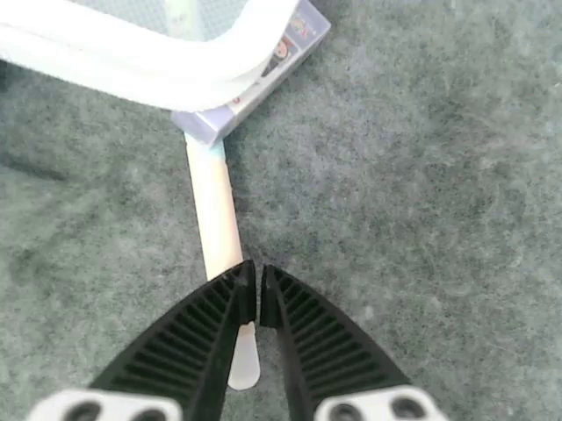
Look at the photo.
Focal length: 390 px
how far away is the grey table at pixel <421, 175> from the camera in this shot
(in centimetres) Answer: 14.8 cm.
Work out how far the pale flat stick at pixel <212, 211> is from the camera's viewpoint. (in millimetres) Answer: 132 mm.
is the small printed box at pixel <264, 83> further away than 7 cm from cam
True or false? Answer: True.
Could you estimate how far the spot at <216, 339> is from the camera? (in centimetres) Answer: 9.1 cm.
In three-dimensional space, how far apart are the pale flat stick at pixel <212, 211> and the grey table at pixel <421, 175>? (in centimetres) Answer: 7.8 cm.
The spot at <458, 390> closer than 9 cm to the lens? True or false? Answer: False.
